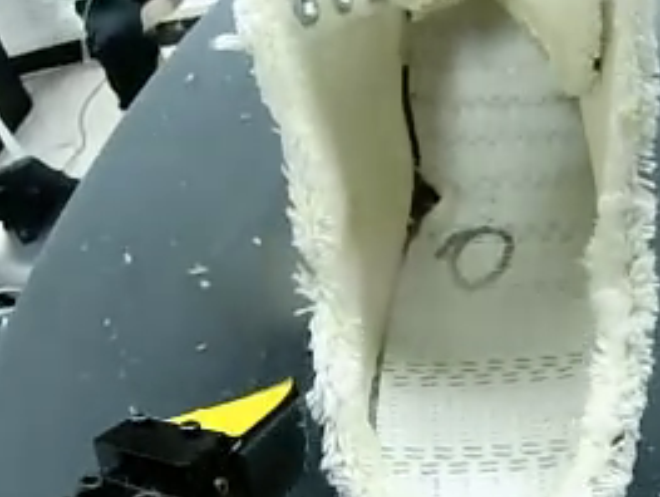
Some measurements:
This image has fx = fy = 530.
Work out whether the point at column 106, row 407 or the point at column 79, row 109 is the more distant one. The point at column 79, row 109
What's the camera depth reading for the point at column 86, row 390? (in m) 0.177 metres
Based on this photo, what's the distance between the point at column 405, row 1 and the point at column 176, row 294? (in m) 0.127 metres
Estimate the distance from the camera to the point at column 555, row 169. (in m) 0.173 metres
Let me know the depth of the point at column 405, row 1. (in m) 0.149 metres
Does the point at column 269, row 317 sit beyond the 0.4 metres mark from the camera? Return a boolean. False
